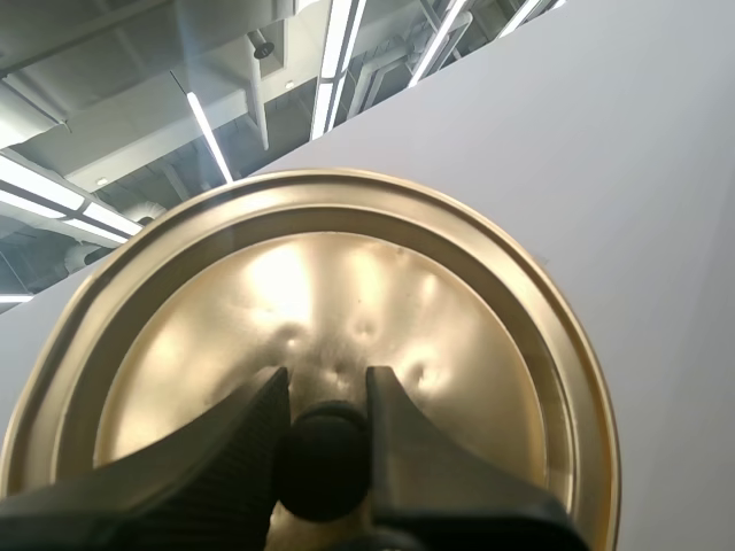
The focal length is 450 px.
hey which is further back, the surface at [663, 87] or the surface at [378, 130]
surface at [663, 87]

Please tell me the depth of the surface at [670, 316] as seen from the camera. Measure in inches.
10.8

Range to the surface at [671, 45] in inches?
11.0

